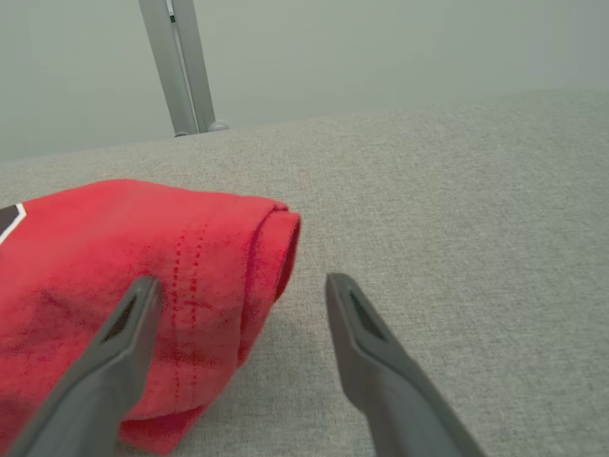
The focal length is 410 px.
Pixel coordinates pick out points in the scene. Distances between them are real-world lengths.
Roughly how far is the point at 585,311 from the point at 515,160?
12.5 centimetres

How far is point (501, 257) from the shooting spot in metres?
0.217

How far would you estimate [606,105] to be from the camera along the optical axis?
356 millimetres

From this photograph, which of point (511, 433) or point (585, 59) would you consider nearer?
point (511, 433)

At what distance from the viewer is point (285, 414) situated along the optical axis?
153 millimetres

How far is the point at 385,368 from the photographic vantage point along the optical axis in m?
0.081

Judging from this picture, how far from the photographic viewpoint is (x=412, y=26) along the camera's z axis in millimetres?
492

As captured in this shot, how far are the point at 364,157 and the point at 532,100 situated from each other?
16.2cm

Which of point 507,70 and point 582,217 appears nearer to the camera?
point 582,217

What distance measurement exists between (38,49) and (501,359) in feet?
1.886

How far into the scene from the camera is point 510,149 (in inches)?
11.84

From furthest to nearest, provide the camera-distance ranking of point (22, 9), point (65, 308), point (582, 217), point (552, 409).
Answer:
point (22, 9), point (582, 217), point (552, 409), point (65, 308)

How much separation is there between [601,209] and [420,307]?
12.8 cm

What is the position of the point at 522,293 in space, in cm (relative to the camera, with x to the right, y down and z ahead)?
(9.4, 2.9, 19.9)

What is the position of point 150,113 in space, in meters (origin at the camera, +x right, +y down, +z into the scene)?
(-0.202, -0.152, 0.529)

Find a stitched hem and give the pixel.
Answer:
(271,263)

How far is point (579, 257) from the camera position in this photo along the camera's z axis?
218mm

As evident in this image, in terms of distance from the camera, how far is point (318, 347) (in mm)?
175
